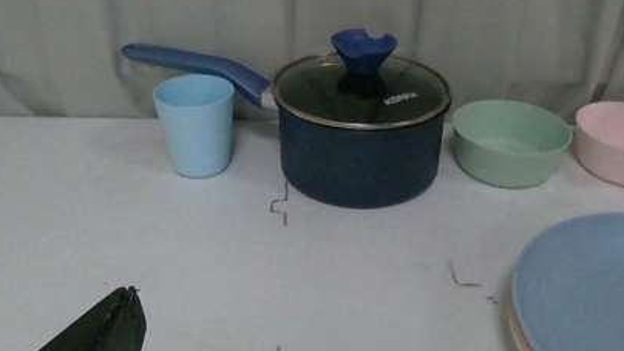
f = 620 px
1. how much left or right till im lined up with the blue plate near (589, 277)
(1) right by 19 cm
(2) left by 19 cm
(1)
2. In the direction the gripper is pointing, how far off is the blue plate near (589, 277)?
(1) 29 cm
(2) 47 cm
(1)
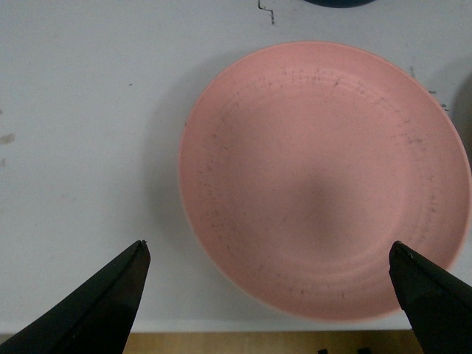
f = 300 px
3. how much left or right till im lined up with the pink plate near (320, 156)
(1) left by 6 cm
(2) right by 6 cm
(2)
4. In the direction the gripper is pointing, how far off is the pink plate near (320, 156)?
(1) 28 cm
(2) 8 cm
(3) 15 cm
(3)
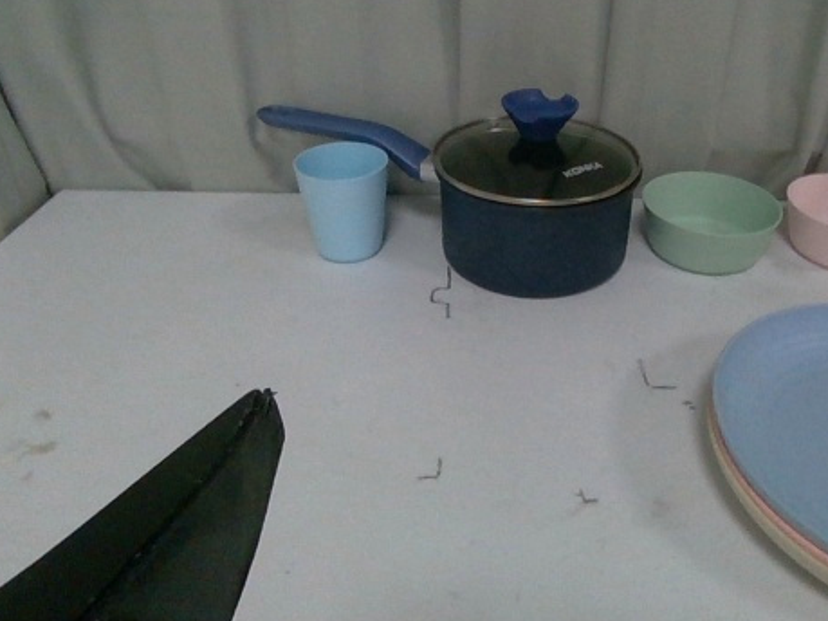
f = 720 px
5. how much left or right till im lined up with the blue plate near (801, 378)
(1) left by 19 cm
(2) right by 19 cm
(2)
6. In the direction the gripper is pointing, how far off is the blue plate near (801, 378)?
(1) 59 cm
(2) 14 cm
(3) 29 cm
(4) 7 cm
(3)
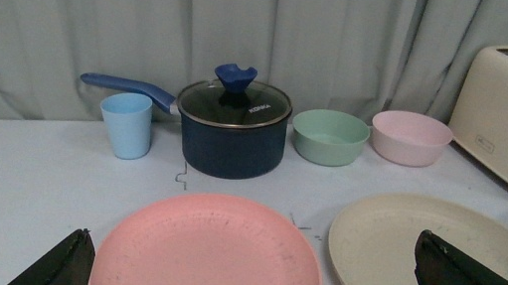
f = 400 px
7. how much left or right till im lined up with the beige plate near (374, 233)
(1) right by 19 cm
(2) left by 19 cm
(1)
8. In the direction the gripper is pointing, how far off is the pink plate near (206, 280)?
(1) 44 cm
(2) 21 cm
(2)
